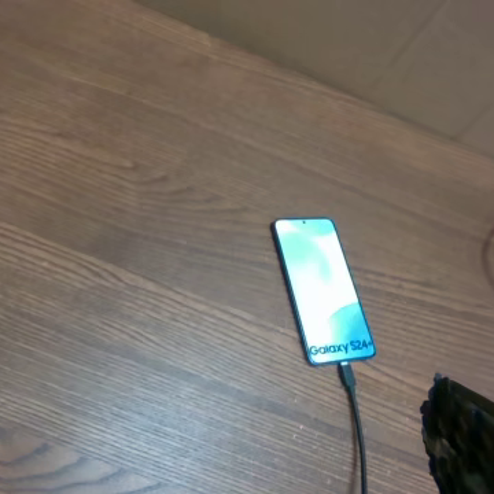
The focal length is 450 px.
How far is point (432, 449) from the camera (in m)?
0.093
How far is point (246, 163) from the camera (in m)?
0.519
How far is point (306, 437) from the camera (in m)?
0.394
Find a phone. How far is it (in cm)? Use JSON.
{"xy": [328, 310], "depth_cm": 44.9}
